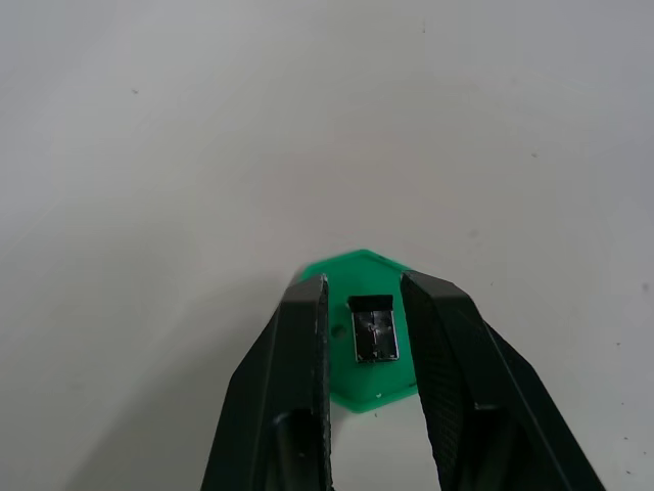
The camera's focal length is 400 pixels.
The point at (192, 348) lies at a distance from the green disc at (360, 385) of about 5.2cm.
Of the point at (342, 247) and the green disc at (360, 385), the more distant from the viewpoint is the point at (342, 247).
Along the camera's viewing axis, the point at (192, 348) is 12.1cm out.
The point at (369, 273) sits 12.5cm from the camera.
